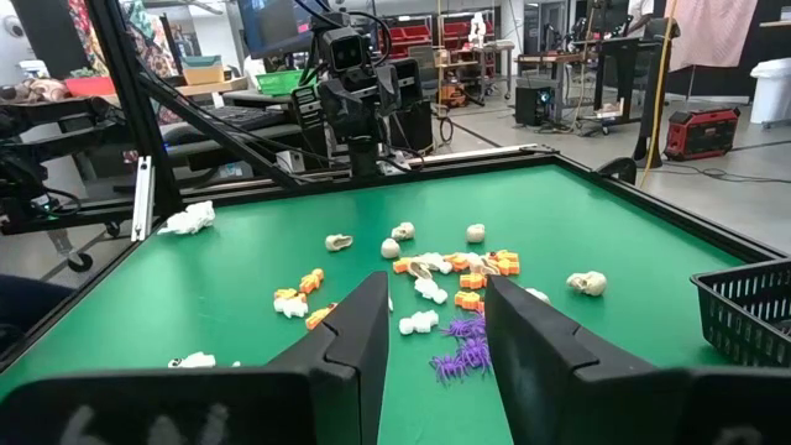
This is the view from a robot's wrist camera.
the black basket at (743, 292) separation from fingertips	31 cm.
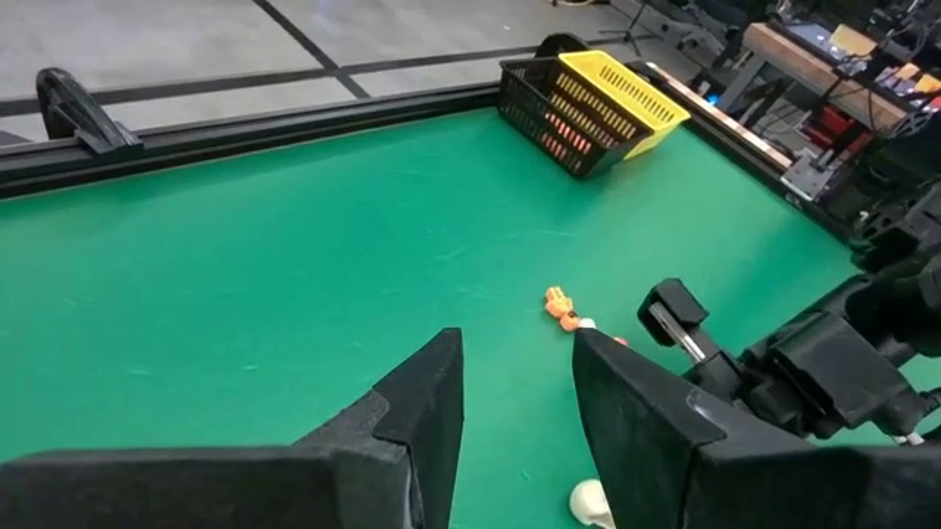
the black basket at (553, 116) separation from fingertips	41 cm.
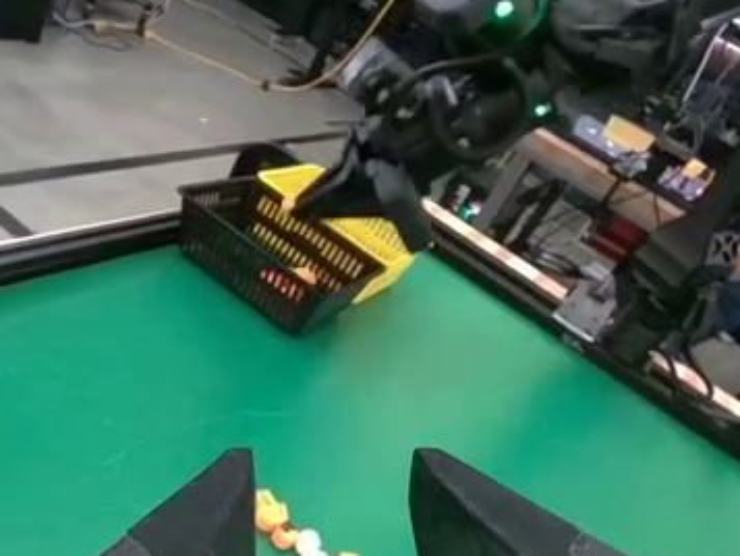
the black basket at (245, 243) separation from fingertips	42 cm.
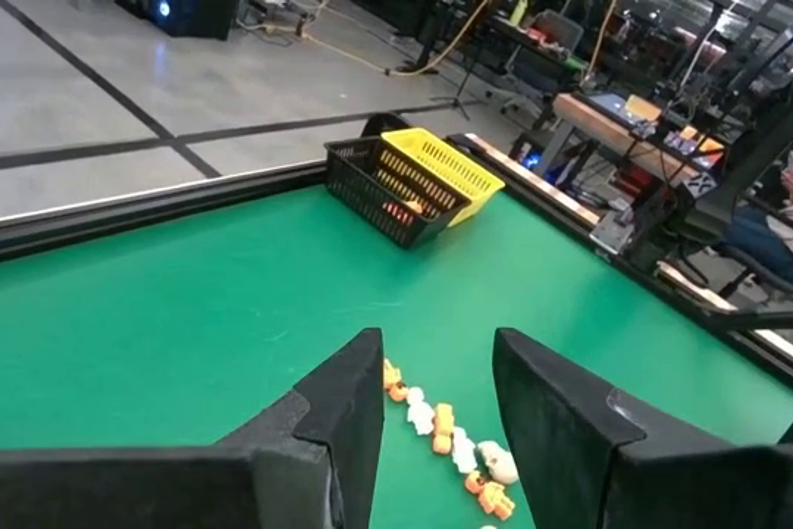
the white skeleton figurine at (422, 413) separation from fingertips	26 cm.
